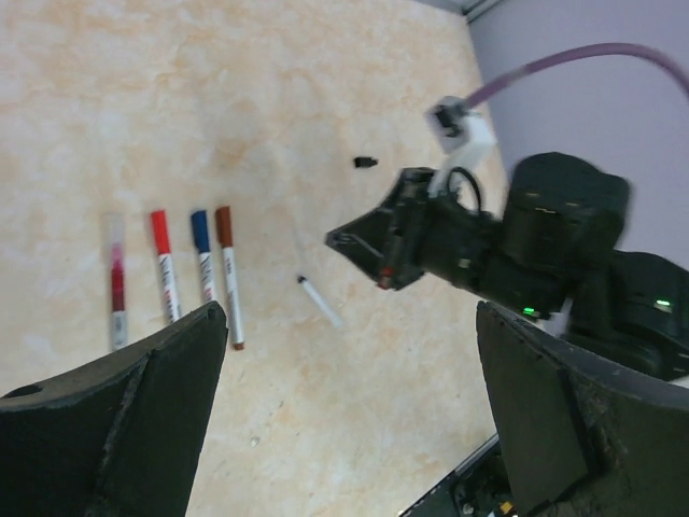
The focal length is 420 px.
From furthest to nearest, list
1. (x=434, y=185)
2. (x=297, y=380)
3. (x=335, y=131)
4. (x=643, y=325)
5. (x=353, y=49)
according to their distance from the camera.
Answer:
(x=353, y=49)
(x=335, y=131)
(x=297, y=380)
(x=434, y=185)
(x=643, y=325)

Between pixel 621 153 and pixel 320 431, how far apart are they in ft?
2.106

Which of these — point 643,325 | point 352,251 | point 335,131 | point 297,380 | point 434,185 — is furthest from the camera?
point 335,131

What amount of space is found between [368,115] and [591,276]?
0.393 meters

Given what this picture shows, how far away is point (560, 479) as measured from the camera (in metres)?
0.088

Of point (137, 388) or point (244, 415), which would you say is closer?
point (137, 388)

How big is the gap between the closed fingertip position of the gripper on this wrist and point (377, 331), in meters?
0.383

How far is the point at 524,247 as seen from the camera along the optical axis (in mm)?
262

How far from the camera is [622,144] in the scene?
68.2 cm

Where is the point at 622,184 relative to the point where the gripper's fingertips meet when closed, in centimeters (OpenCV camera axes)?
(15.5, -6.2, 8.8)

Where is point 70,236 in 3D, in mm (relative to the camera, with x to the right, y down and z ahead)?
(-226, -18, 336)

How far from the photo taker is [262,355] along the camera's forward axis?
0.424m

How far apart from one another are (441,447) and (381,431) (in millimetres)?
114

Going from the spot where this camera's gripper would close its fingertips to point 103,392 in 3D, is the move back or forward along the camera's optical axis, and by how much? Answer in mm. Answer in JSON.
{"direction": "back", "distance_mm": 73}

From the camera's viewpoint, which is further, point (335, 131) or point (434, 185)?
point (335, 131)

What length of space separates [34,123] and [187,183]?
0.125 metres

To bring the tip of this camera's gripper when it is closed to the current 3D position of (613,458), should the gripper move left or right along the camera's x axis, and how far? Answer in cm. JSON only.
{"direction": "right", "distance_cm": 4.4}

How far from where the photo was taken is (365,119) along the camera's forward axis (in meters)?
0.570

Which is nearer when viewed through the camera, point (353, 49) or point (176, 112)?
point (176, 112)

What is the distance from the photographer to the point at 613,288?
27.9cm

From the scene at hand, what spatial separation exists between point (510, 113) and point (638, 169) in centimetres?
24.7

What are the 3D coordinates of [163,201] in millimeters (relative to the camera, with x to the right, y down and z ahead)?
(-172, -53, 386)

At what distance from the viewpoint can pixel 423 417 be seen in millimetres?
551

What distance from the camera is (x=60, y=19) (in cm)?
35.6

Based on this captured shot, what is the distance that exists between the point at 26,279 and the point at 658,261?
1.499ft

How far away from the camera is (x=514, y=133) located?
809mm

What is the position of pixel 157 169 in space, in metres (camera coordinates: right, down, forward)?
(-0.178, -0.083, 0.387)
